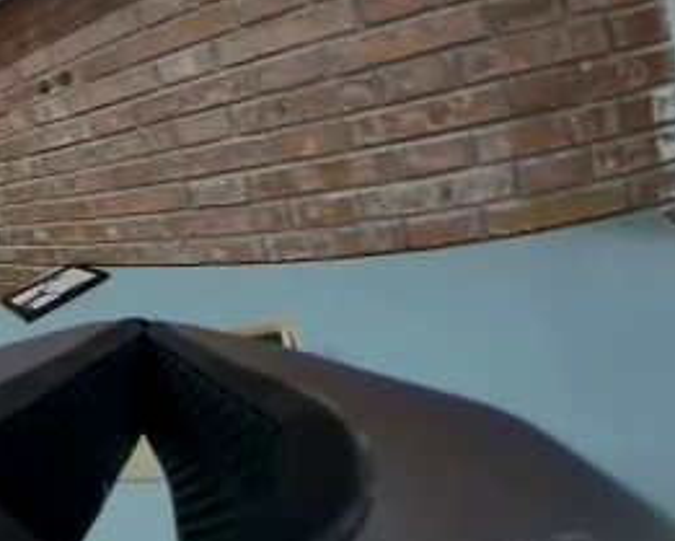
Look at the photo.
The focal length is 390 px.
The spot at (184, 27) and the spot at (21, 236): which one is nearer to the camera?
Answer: the spot at (184, 27)
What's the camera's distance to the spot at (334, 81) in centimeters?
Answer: 57.2 centimeters
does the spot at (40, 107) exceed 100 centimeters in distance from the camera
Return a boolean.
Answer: false
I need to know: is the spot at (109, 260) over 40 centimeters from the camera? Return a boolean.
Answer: true
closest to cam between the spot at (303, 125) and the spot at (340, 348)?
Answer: the spot at (340, 348)
